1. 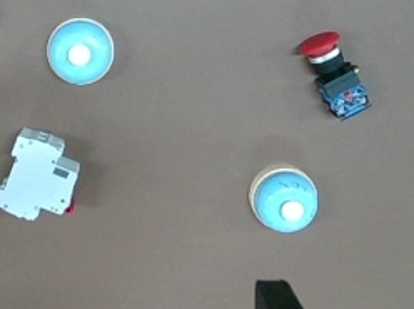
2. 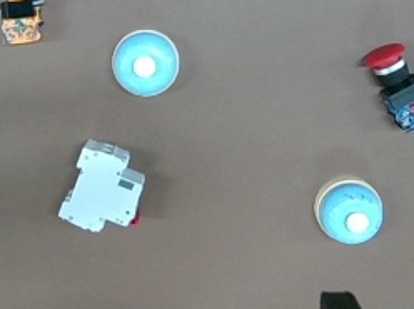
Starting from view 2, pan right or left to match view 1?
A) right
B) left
A
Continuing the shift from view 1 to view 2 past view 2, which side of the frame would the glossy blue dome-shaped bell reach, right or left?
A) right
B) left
A
